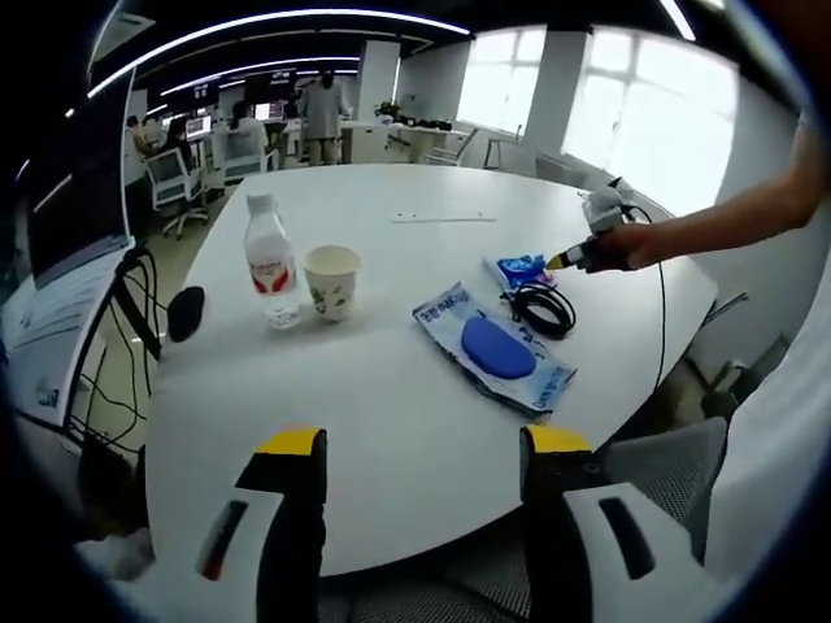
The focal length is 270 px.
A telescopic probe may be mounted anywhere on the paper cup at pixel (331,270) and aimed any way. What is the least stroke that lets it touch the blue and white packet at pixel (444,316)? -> roughly 78 millimetres
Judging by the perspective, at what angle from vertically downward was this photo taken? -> roughly 47 degrees
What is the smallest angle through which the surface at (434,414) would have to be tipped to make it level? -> roughly 0 degrees
